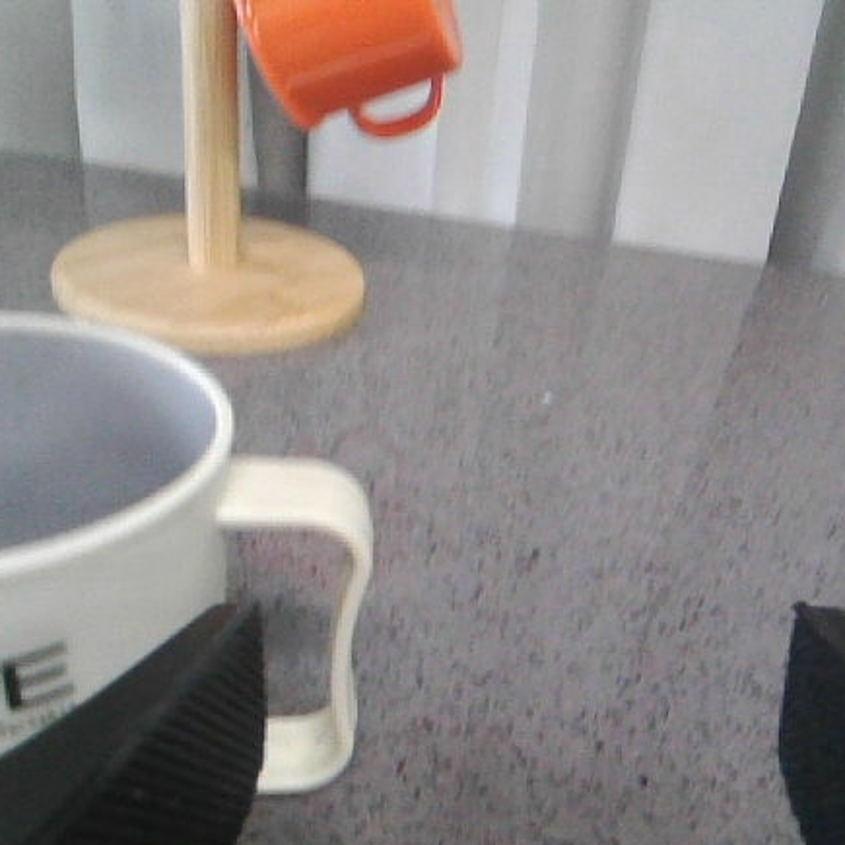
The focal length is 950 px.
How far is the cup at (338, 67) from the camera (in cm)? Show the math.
Real size ≈ 7.5 cm
Edges: (259, 67), (457, 67)
Apparent size = 457 − 259 = 198 px
Depth = focal length × real size ÷ apparent size = 950 × 7.5 ÷ 198 = 36.0 cm
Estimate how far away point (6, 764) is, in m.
0.08
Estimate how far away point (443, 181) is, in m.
0.56
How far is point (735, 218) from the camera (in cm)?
56.4
